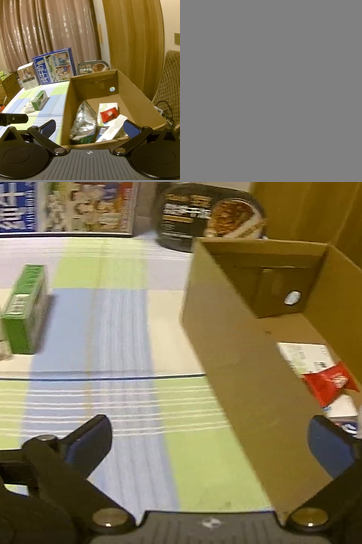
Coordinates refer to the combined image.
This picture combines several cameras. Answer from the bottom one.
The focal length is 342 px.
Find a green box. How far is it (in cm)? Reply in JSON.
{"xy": [26, 309], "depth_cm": 33.3}
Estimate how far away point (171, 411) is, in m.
0.347
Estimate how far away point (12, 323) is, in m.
0.321
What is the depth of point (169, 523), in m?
0.059
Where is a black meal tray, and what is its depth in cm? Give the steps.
Position in the image: (210, 213)
Edges: (157, 213), (264, 226)
Size in pixels = √((264 − 157)² + (226 − 213)²) = 108 px
True size ≈ 19.4 cm
Depth = focal length × true size / size in pixels = 342 × 19.4 / 108 = 61.4 cm
